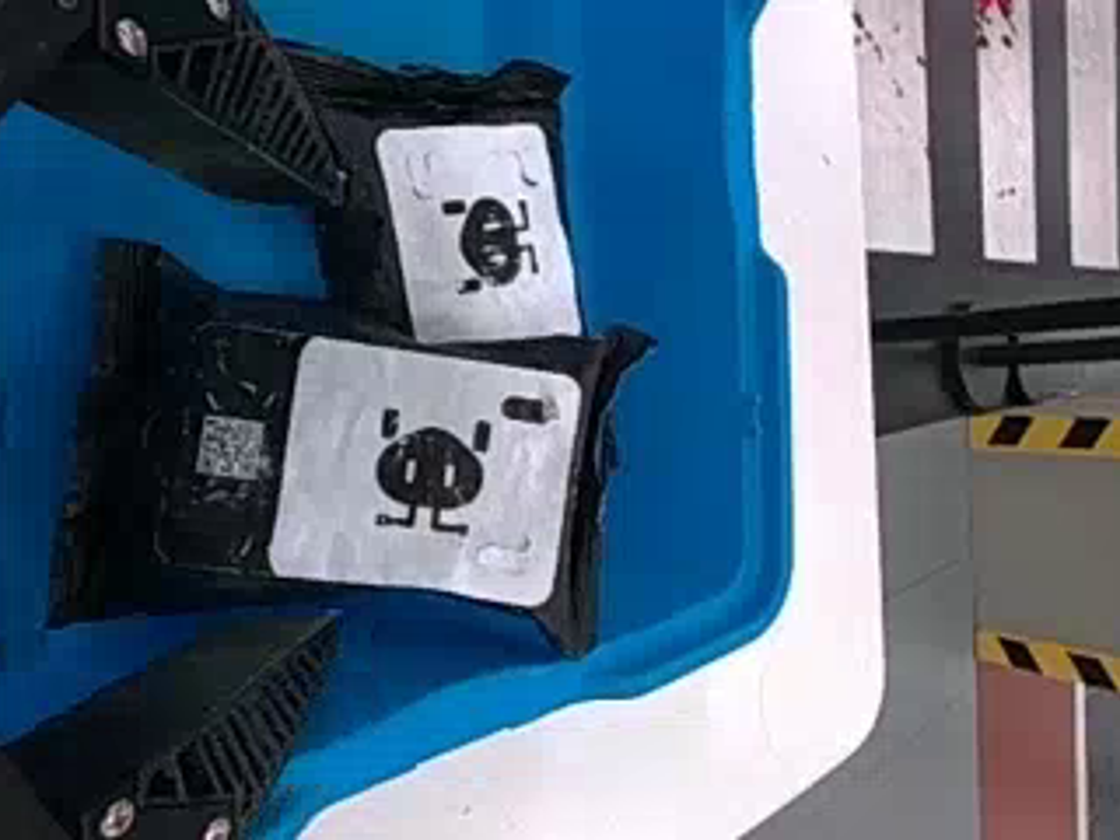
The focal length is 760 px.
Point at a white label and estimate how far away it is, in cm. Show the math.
Position in the image: (467, 173)
Edge pixels: (401, 248), (562, 216)
Apparent size = sqrt((562 - 401)^2 + (248 - 216)^2) = 164 px
Actual size: about 4.5 cm
Distance = focal length * actual size / apparent size = 760 * 4.5 / 164 = 20.9 cm
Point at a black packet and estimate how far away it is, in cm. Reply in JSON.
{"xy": [197, 351], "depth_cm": 16.9}
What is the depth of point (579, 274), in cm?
28.3
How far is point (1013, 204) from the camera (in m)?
2.407
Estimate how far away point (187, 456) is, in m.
0.169
